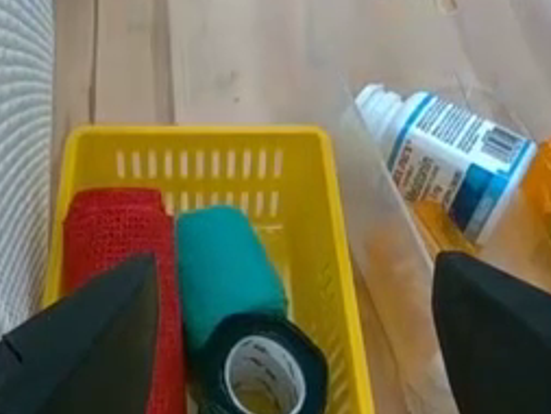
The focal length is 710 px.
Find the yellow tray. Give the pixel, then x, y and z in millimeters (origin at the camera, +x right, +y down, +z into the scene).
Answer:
(312, 290), at (15, 35, 306)

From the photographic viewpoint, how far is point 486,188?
323 mm

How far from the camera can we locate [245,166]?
32.9 cm

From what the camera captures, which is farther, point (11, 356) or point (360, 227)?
point (360, 227)

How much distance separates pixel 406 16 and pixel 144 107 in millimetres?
187

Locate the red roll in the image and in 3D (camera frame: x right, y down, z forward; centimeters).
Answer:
[114,225], at (-6.1, 0.7, 26.5)

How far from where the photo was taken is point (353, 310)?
0.267 metres

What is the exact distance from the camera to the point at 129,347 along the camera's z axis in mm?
85

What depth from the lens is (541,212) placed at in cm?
36.2

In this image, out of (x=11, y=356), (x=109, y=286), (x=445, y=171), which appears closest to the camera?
(x=11, y=356)

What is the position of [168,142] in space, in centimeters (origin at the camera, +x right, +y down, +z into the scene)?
(-4.9, -2.9, 31.7)

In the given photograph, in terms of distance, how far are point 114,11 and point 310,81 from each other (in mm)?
137

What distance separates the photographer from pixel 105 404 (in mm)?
78

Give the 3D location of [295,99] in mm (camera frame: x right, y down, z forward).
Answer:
(11, -64, 418)

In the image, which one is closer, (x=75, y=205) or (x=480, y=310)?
(x=480, y=310)

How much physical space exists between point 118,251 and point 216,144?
80 mm

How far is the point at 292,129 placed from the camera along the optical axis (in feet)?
1.035

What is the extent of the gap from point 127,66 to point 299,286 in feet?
0.603

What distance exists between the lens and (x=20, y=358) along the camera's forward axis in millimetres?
70
